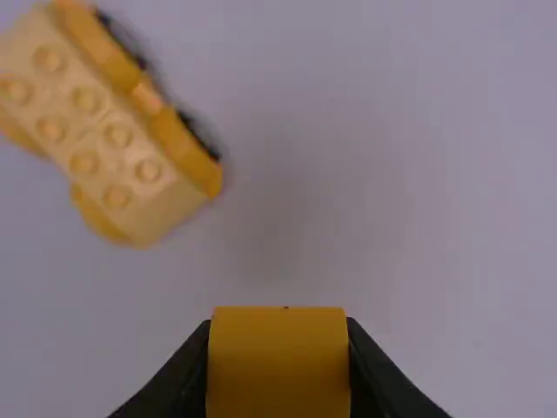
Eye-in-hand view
How distant is the plain yellow block near column 278, row 367 from the gripper fingertips (cm)?
1.8
